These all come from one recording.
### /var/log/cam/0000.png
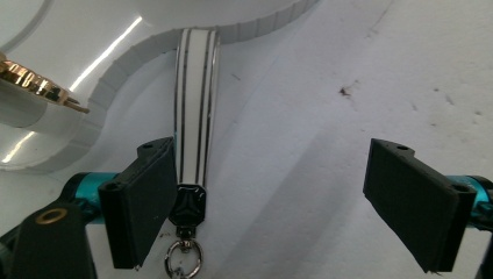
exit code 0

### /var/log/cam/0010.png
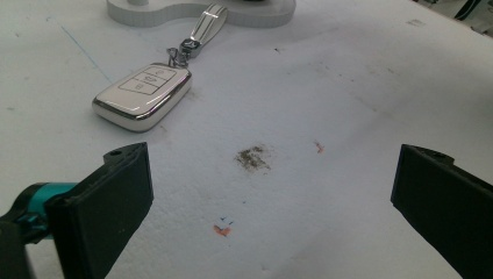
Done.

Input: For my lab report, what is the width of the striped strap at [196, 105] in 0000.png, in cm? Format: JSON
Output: {"value_cm": 1.6}
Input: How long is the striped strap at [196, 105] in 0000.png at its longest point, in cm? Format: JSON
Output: {"value_cm": 7.3}
